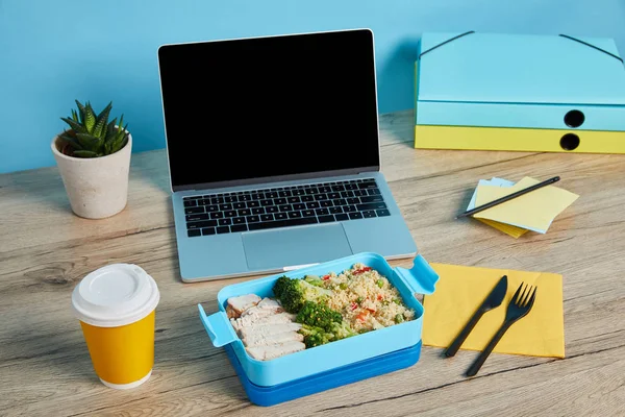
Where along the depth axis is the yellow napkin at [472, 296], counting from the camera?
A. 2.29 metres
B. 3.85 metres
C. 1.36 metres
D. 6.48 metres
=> C
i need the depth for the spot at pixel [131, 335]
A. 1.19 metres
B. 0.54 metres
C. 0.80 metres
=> A
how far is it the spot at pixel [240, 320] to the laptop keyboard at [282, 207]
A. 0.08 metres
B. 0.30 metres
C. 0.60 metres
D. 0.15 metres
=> B
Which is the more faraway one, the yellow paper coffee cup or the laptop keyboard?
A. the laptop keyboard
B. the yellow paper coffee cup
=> A
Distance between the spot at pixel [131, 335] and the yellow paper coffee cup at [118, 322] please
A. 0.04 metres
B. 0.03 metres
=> B
